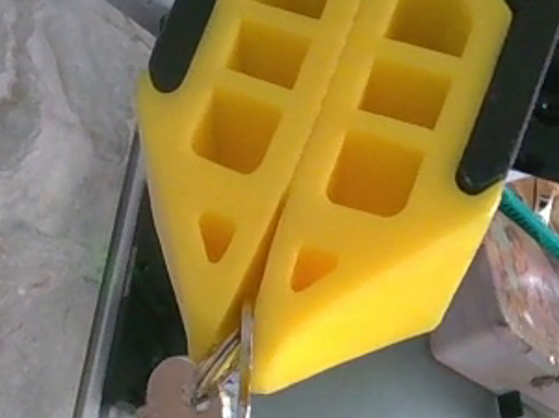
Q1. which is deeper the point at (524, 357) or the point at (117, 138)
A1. point at (524, 357)

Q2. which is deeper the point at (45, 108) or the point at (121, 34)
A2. point at (121, 34)

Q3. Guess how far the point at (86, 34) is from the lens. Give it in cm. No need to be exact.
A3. 60

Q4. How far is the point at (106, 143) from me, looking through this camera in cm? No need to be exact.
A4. 56

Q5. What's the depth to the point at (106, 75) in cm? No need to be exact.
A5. 59

